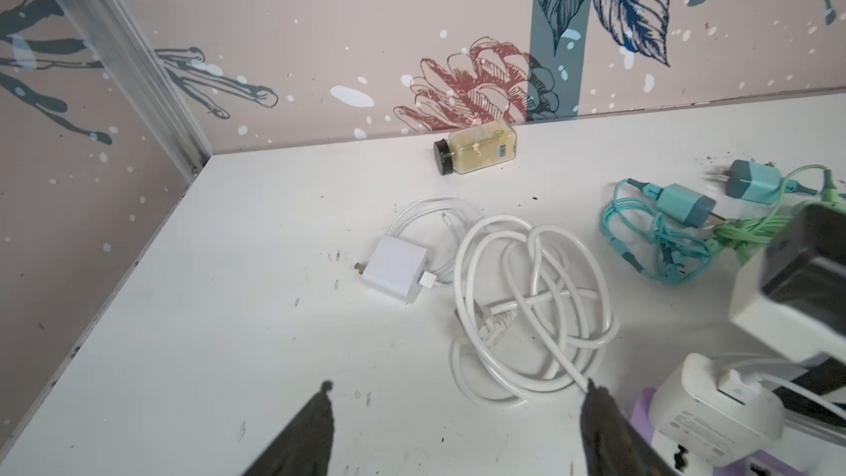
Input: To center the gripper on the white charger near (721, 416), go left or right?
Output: right
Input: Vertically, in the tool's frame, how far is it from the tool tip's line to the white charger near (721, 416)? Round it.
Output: That's 0.09 meters down, gripper frame.
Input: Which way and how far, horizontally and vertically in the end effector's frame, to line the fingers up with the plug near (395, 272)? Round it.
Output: You'd move 0.05 meters to the left and 0.11 meters down.
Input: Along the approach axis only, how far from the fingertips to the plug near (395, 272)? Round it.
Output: 0.21 meters along the approach axis.
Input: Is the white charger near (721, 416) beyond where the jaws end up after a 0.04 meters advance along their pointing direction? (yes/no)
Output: yes
